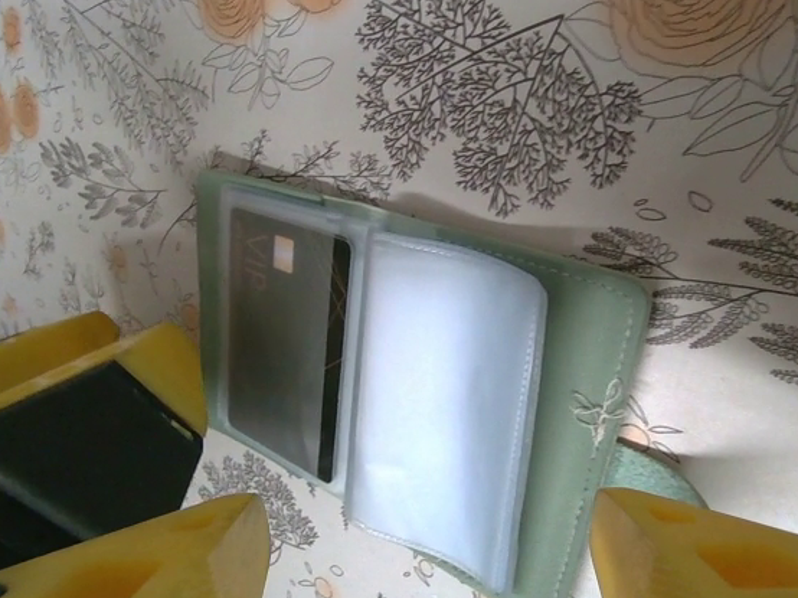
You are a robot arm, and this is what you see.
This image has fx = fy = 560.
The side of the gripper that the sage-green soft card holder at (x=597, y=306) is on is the right.
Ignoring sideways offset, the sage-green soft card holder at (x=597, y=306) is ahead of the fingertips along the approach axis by 2.0 in.
